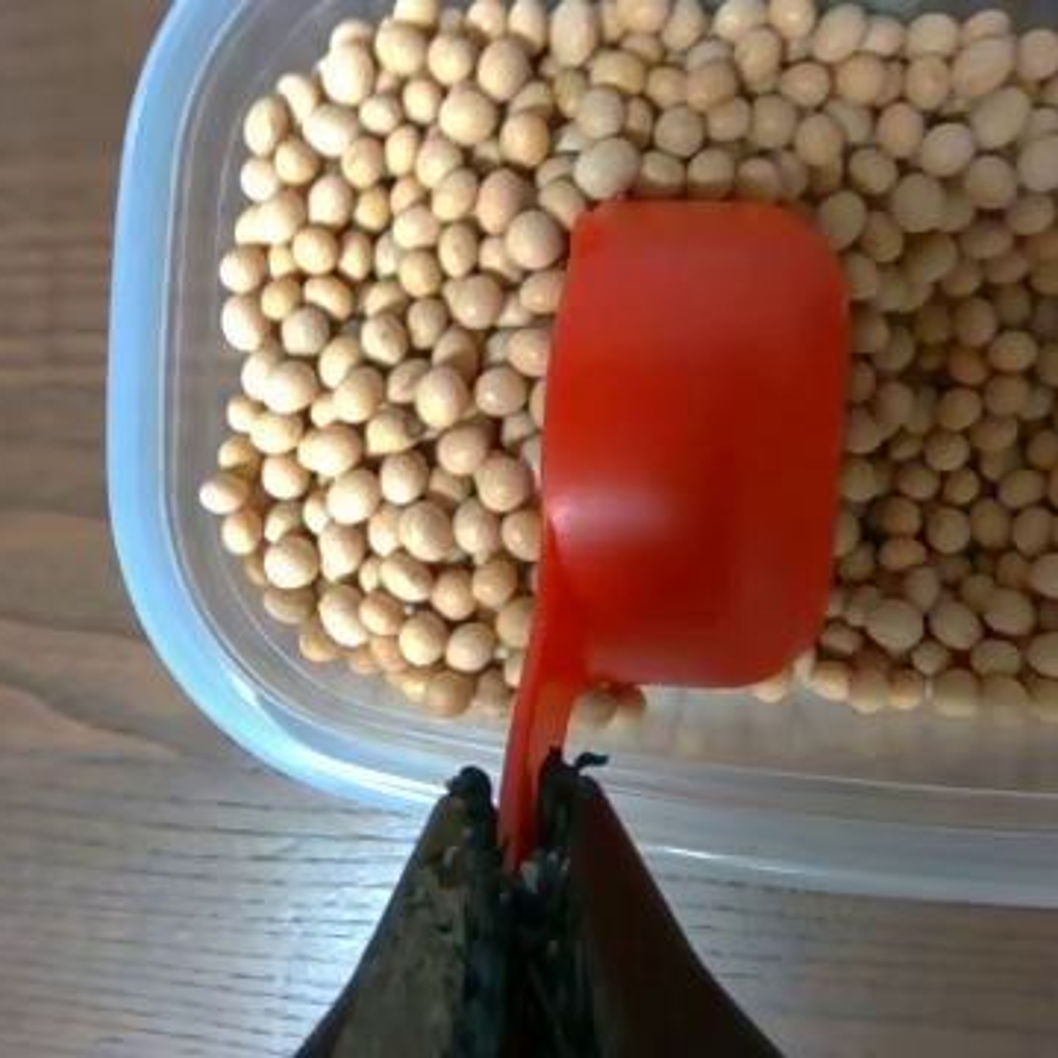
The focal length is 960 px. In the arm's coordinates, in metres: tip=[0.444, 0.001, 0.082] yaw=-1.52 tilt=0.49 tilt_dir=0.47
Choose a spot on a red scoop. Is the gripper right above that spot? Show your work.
Red scoop: at (697, 339)
Where the gripper would land: (594, 712)
Error right in the picture ≈ 0.021 m
Error up in the picture ≈ 0.055 m
Picture right, in the arm's axes = (cos(yaw), sin(yaw)) = (cos(-1.52), sin(-1.52)) = (0.051, -0.999)
Picture up, in the arm's axes = (-sin(yaw), cos(yaw)) = (0.999, 0.051)
Move = error right * picture right + error up * picture up = 0.021 * (0.051, -0.999) + 0.055 * (0.999, 0.051) = (0.056, -0.018) m
Target = tip + move = (0.444, 0.001) + (0.056, -0.018) = (0.500, -0.017) m
Distance to move = sqrt(0.056^2 + (-0.018)^2) = 0.059 m
Lined up (within 0.02 m)? 0.059 >= 0.02, so no
